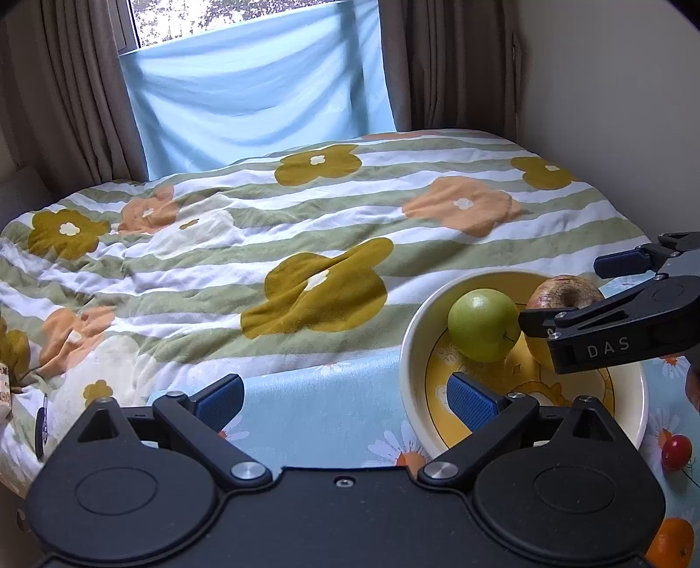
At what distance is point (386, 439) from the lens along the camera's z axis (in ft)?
0.701

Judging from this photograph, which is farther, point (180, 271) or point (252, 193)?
point (252, 193)

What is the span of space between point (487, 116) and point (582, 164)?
51.0 centimetres

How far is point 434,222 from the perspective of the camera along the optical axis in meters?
0.678

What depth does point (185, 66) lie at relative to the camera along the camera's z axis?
976 millimetres

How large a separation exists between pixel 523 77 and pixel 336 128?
874 mm

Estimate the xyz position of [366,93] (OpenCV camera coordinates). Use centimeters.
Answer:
(9.6, -93.6, 124.0)

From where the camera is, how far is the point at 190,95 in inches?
42.17

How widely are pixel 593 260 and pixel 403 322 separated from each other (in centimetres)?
44.1

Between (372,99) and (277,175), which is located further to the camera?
(372,99)

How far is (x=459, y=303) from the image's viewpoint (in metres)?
0.227

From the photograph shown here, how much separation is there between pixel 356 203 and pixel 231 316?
0.416 metres

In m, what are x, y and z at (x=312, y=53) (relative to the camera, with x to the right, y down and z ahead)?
(-0.135, -1.043, 1.068)

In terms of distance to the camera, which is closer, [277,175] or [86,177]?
[277,175]

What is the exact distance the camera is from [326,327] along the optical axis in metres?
0.519

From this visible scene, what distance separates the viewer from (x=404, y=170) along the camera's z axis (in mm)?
869

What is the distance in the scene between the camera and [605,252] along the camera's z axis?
53.1 centimetres

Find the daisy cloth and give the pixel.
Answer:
(315,402)
